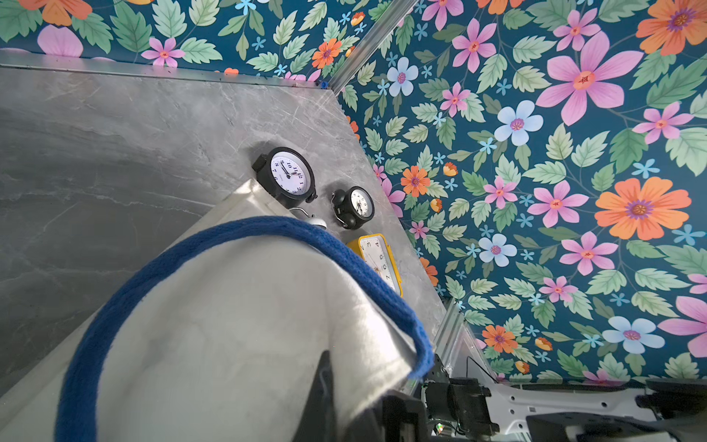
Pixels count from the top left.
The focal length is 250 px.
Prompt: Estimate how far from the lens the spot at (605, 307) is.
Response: 550 millimetres

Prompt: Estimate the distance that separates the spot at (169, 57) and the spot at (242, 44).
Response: 129 millimetres

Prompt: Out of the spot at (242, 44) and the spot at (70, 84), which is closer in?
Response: the spot at (70, 84)

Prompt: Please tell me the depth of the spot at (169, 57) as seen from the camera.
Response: 418 millimetres

